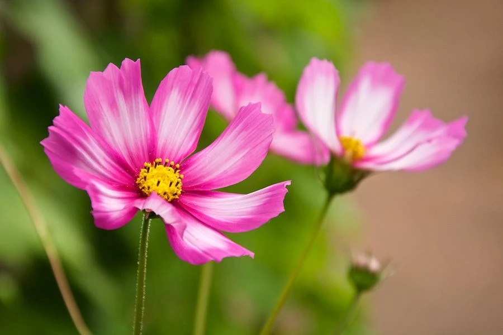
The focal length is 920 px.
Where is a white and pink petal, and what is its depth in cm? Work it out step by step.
Location: (192, 234)
Edges: (137, 201), (252, 257)
Span in pixels = √((252 - 137)² + (257 - 201)²) = 128 px
Actual span ≈ 3.7 cm
Depth = focal length · actual span / span in pixels = 920 · 3.7 / 128 = 26.6 cm
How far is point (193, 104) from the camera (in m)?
0.287
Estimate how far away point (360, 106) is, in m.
0.405
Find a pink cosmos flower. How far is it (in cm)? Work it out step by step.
Location: (162, 161)
Edges: (60, 107), (278, 214)
Span in pixels = √((278 - 60)² + (214 - 107)²) = 243 px
Actual span ≈ 7.4 cm
Depth = focal length · actual span / span in pixels = 920 · 7.4 / 243 = 28.0 cm
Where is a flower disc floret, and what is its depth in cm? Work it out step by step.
Location: (161, 179)
Edges: (140, 174), (181, 183)
Span in pixels = √((181 - 140)² + (183 - 174)²) = 42 px
Actual span ≈ 1.3 cm
Depth = focal length · actual span / span in pixels = 920 · 1.3 / 42 = 28.5 cm
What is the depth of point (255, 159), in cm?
28.1
